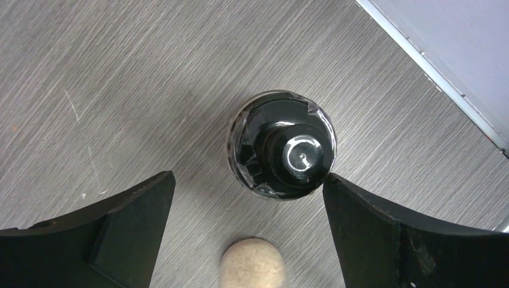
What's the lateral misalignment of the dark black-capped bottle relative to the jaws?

right by 1.7cm

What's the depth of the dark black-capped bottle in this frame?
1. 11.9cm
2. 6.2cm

1

